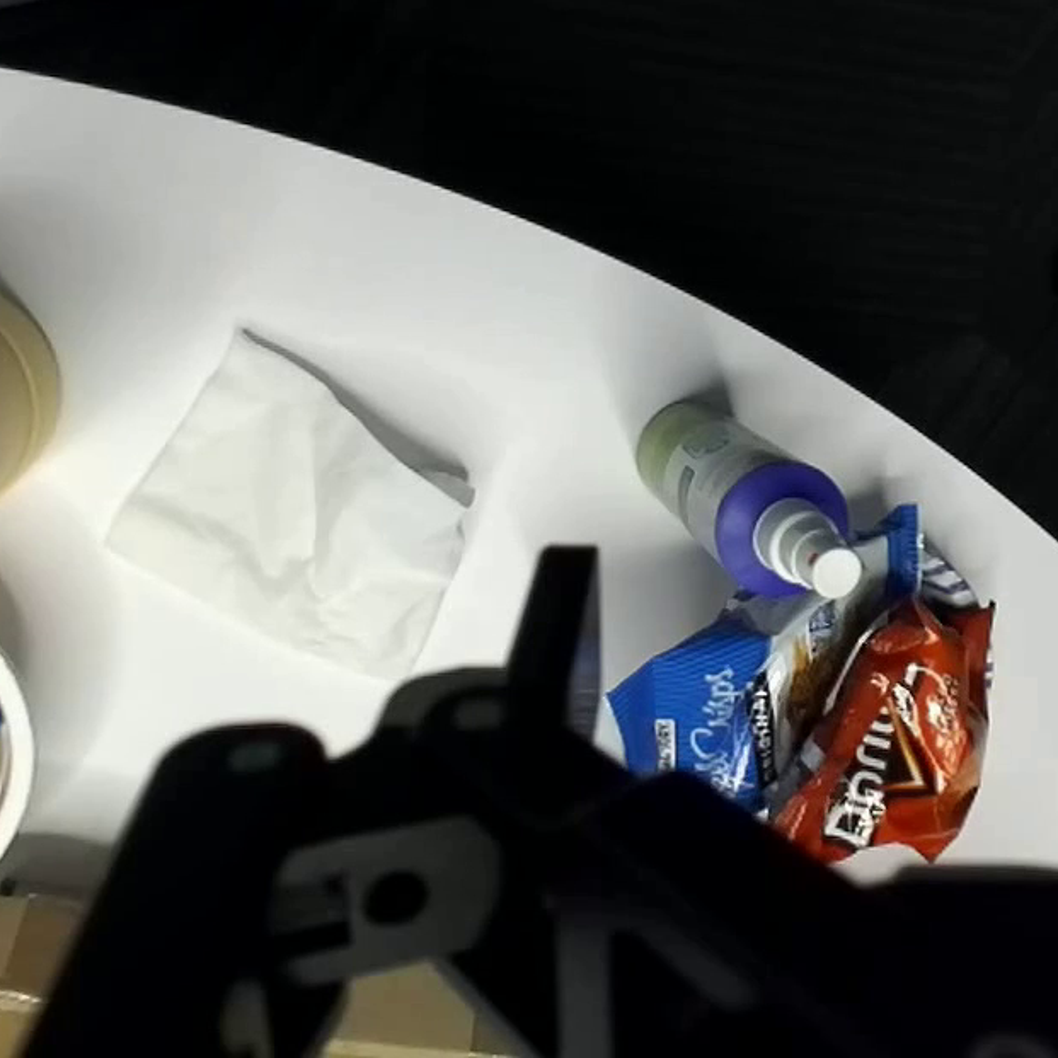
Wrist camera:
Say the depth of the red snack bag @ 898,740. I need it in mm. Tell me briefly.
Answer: 551 millimeters.
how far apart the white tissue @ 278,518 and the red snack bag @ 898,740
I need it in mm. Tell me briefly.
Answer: Around 284 millimeters.
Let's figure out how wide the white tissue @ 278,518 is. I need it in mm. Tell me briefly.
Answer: Approximately 130 millimeters.
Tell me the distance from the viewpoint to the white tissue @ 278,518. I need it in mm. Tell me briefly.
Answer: The white tissue @ 278,518 sits about 528 millimeters away.
